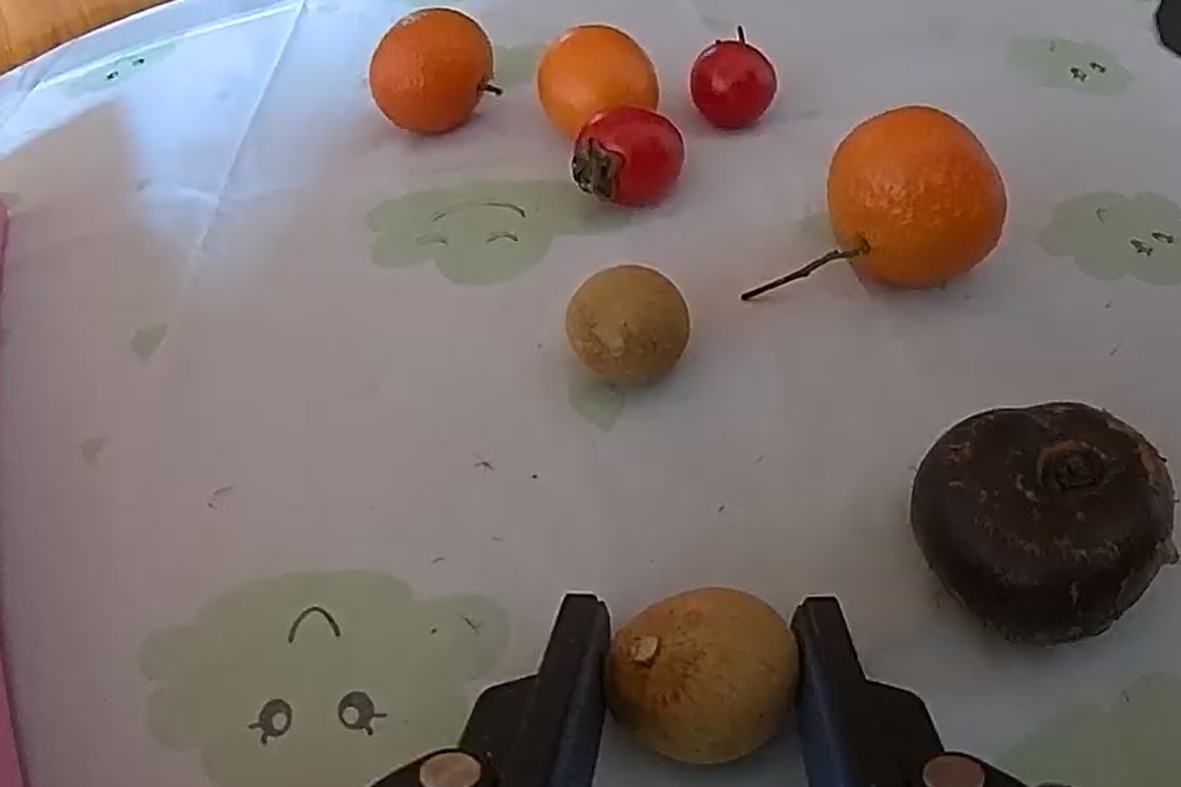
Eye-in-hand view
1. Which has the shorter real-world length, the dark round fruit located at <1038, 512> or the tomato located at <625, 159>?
The tomato.
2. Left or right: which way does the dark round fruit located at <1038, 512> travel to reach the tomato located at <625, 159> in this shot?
Left.
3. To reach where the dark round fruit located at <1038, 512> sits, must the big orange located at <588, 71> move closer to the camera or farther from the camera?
Closer.
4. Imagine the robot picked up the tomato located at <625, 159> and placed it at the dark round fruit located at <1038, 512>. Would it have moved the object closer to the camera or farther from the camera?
Closer.
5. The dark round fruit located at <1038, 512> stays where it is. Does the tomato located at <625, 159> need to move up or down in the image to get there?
Down.
